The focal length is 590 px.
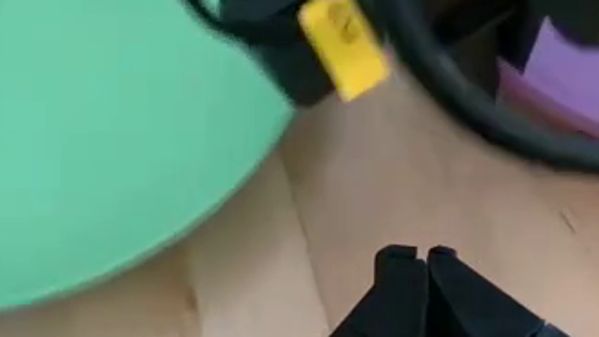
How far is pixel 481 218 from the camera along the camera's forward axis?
0.806 ft

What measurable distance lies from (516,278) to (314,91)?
0.386 ft

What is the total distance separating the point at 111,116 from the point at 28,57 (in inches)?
2.35

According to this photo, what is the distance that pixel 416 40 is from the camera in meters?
0.094

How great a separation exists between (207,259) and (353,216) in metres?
0.063

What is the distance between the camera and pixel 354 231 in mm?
249

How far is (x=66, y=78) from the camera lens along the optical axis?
0.968 feet

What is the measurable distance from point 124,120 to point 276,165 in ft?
0.236

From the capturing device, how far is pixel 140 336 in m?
0.235

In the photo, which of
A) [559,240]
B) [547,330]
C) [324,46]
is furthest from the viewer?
[559,240]

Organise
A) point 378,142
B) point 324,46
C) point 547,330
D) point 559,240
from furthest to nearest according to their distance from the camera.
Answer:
point 378,142, point 559,240, point 324,46, point 547,330

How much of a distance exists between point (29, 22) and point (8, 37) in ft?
0.041

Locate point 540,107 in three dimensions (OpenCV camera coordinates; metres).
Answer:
(0.109, -0.028, 0.256)

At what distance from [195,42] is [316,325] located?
0.152 m

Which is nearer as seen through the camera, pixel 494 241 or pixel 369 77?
pixel 369 77

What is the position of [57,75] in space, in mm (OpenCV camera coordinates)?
(-114, -44, 297)

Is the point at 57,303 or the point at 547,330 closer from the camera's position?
the point at 547,330

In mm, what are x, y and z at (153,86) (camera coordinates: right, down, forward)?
(-67, -39, 288)

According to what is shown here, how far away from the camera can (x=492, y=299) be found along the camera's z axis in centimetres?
8.0

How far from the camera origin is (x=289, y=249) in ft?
0.812

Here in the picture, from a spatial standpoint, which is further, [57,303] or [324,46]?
[57,303]

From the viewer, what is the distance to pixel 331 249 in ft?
0.805

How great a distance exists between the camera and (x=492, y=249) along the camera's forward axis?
23.8 cm
